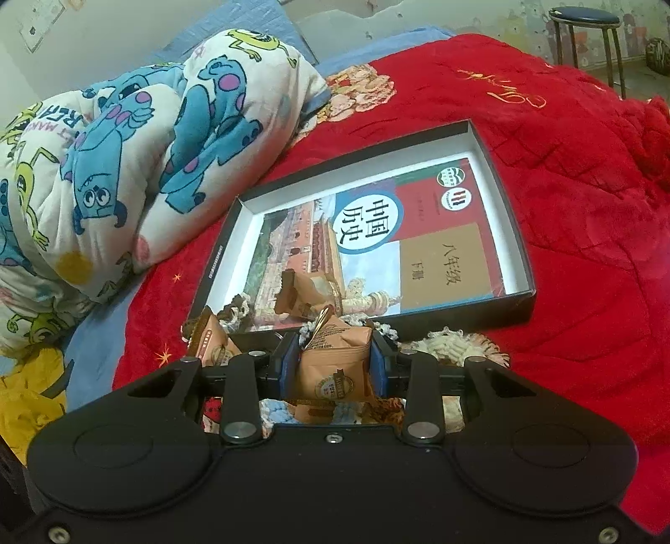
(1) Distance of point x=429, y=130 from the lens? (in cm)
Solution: Somewhere near 30.8 cm.
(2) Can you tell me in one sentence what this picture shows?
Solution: A black gripper reaches over a bed with a red blanket, where small brown packets lie near a shallow open box with a Chinese textbook inside, beside a white cover printed with blue and green cartoon monsters.
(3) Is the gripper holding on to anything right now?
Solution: It appears to have a small brown wrapped packet between its fingers.
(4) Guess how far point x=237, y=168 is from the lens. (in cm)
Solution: Its depth is about 45.3 cm.
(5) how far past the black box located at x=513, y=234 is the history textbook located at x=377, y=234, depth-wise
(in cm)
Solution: About 9.4 cm.
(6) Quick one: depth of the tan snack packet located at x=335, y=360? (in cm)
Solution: Roughly 12.5 cm.
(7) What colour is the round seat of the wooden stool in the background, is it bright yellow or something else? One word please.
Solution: Black
